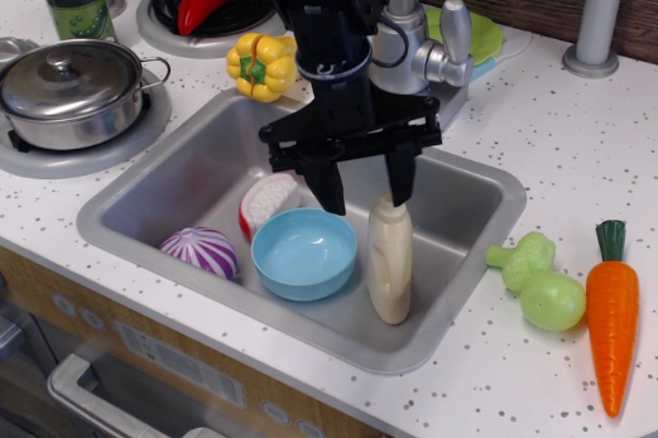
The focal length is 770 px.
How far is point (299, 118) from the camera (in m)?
0.434
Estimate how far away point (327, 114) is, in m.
0.411
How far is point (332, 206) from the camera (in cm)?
46.3
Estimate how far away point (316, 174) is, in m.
0.440
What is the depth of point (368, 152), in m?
0.445
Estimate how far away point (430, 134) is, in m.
0.441
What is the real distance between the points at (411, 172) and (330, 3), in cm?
11.9
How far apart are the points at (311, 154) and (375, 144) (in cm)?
3.7
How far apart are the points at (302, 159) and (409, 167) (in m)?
0.062
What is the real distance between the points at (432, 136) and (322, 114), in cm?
6.8
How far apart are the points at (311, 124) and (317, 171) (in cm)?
2.7
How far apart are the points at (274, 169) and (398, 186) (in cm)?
7.3
